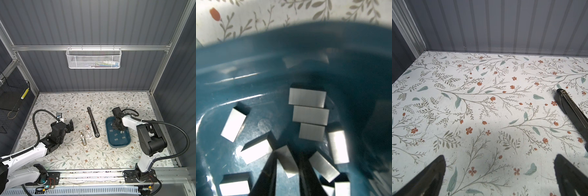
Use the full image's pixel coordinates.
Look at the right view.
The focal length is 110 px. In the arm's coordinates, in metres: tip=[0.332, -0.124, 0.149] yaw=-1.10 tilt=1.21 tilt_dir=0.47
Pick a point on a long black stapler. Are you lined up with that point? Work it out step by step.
Long black stapler: at (580, 118)
Where the gripper would land if lowered straight down: (498, 184)
Offset right in the image ~ 0.184 m
Offset up in the image ~ 0.105 m
Image right, in the arm's axes = (cos(yaw), sin(yaw)) = (cos(-1.10), sin(-1.10)) = (0.454, -0.891)
Image up, in the arm's axes = (-sin(yaw), cos(yaw)) = (0.891, 0.454)
Move = offset right * image right + offset up * image up = 0.184 * (0.454, -0.891) + 0.105 * (0.891, 0.454) = (0.177, -0.116) m
Goal = tip + move = (0.332, -0.124) + (0.177, -0.116) = (0.509, -0.240) m
Distance to move = sqrt(0.177**2 + (-0.116)**2) = 0.212 m
Lined up (within 0.02 m)? 0.212 >= 0.02, so no
